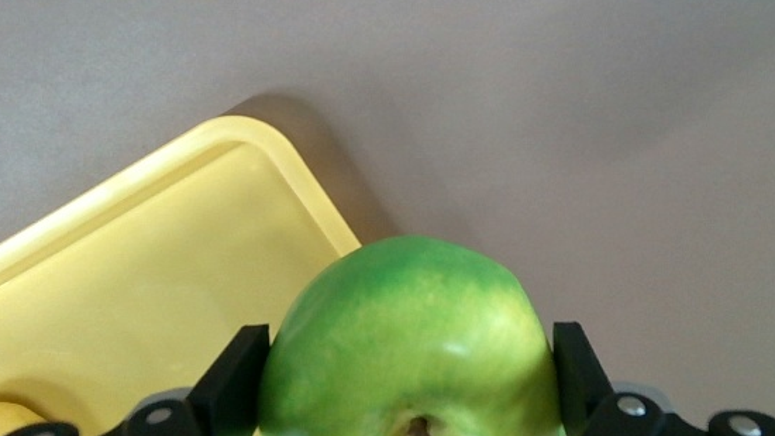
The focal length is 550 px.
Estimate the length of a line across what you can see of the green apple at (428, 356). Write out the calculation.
Real span ≈ 7.2 cm
Opposite edges: (269, 356), (551, 356)
Apparent span = 551 - 269 = 282 px
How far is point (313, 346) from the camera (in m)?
0.131
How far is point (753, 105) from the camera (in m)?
0.347
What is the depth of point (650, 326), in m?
0.391
